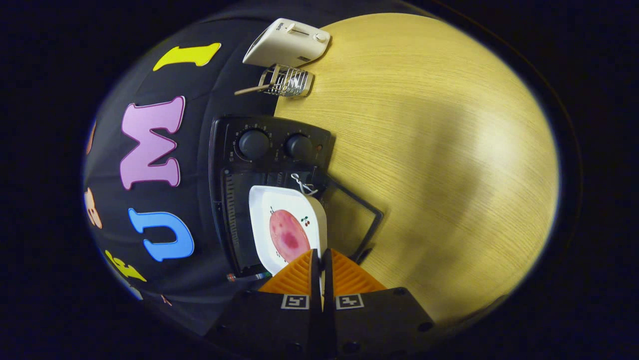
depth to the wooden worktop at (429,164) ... 17.3 centimetres.
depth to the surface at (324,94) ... 25.4 centimetres.
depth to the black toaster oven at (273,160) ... 19.3 centimetres.
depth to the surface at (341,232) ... 25.1 centimetres.
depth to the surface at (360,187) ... 23.3 centimetres.
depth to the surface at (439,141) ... 16.0 centimetres.
